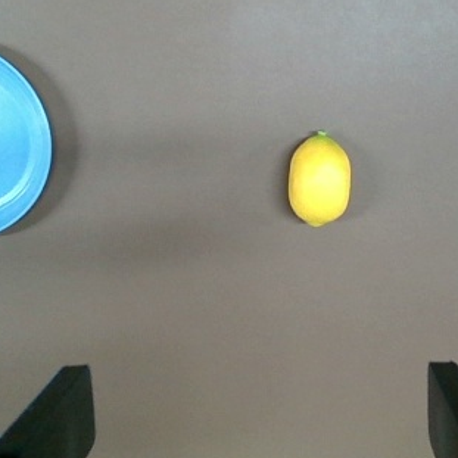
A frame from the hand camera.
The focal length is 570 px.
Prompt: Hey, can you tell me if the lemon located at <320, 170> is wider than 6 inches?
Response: Nope

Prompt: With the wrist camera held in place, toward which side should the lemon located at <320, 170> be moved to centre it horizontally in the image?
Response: Left

